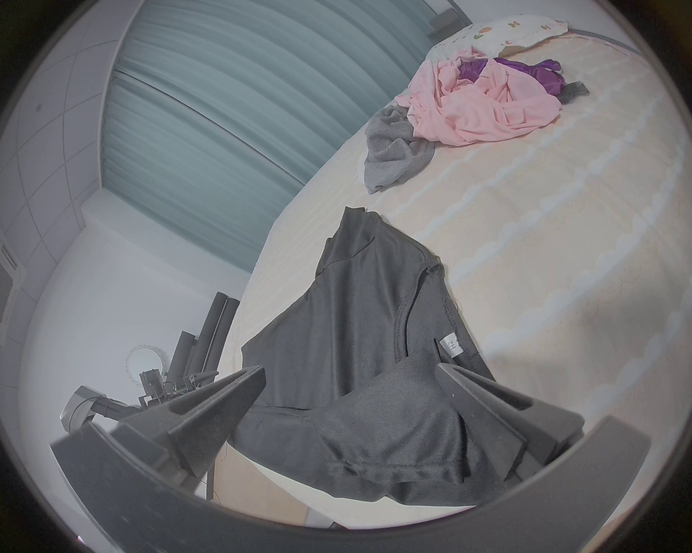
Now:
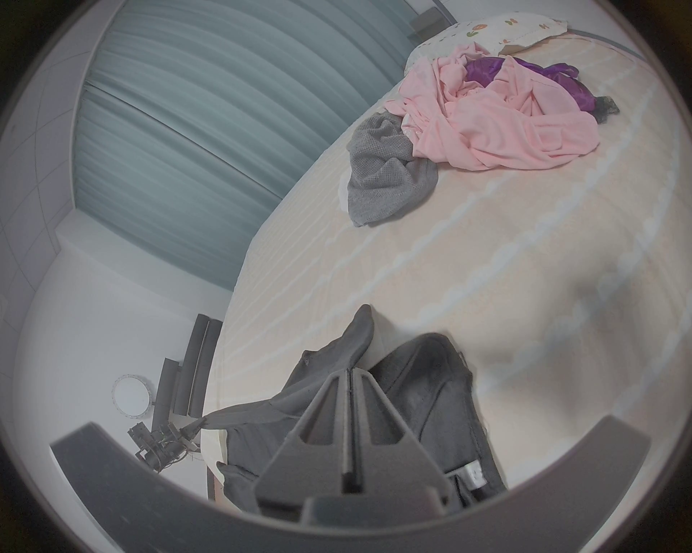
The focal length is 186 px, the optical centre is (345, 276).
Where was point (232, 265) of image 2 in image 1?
[253, 247]
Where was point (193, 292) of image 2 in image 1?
[213, 271]
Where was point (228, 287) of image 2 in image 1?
[247, 268]
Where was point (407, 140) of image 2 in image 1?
[410, 125]
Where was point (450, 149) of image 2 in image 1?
[439, 130]
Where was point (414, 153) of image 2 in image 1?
[414, 134]
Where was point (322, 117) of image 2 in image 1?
[345, 109]
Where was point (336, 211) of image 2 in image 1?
[354, 185]
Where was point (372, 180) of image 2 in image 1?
[382, 154]
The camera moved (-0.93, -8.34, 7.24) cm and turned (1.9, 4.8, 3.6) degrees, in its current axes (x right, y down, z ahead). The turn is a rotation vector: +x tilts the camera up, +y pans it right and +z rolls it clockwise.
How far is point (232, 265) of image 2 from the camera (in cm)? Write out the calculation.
Same point in image 1: (253, 247)
Lens distortion: too large to triangulate
Estimated depth ≈ 208.1 cm
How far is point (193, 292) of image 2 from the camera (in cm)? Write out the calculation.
Same point in image 1: (213, 271)
Lens distortion: too large to triangulate
Estimated depth ≈ 201.5 cm
